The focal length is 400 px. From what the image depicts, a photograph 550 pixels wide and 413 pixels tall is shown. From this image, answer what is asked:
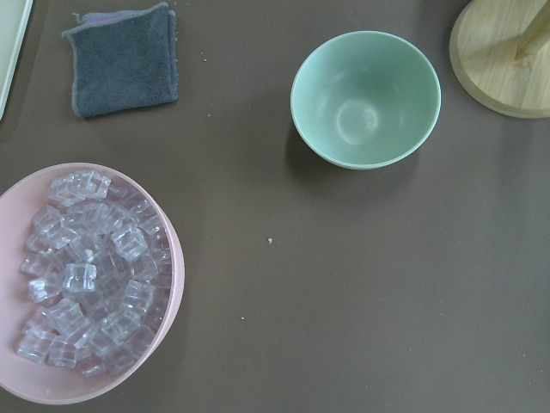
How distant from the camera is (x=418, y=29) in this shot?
1.405ft

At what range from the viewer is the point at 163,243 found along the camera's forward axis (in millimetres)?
349

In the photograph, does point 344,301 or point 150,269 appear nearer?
point 150,269

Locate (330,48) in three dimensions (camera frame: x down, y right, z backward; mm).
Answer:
(-150, 52, -379)

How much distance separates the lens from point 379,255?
1.280ft

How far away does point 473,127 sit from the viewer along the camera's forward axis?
0.40 meters

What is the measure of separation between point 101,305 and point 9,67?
1.087 ft

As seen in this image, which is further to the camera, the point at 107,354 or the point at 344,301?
the point at 344,301

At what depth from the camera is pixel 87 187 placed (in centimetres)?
35.7

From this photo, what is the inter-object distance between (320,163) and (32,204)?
28.4 cm

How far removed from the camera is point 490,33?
1.323ft

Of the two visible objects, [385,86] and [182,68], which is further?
[182,68]

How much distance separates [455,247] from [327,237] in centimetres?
12.2

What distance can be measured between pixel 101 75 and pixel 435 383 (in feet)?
1.57

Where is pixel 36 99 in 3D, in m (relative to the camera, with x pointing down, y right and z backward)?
(-0.129, -0.292, -0.483)

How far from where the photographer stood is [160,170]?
0.44 m

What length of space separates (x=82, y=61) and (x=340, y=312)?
411 mm

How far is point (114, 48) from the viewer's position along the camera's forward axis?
468 mm

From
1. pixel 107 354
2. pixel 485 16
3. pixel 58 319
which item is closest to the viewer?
pixel 107 354

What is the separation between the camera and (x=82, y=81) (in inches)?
18.26

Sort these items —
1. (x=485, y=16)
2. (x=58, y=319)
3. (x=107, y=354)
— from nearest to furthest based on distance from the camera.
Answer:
(x=107, y=354), (x=58, y=319), (x=485, y=16)

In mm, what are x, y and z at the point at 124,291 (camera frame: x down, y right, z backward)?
(77, -136, -357)

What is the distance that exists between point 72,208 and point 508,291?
41.4 cm
